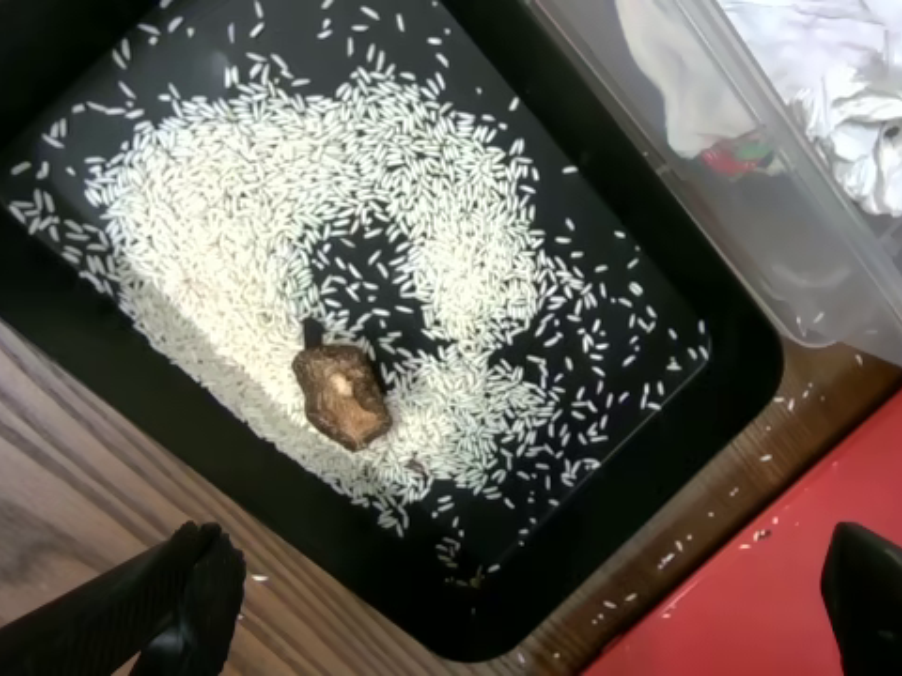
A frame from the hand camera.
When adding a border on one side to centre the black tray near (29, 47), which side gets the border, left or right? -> left
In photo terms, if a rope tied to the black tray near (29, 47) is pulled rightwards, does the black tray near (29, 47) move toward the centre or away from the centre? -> toward the centre
